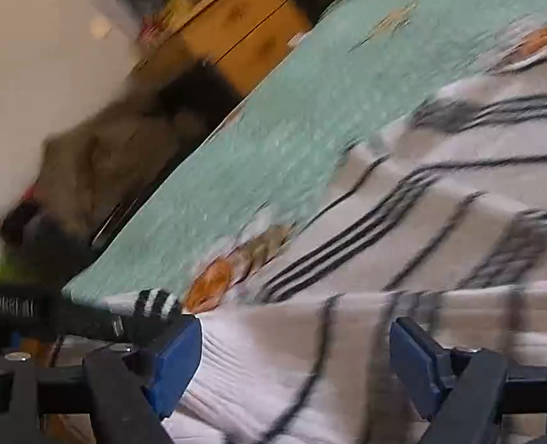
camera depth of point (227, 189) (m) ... 0.54
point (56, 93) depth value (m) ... 1.72
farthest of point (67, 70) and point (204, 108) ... point (67, 70)
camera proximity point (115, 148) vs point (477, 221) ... point (477, 221)
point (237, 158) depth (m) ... 0.60
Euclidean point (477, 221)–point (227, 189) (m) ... 0.37
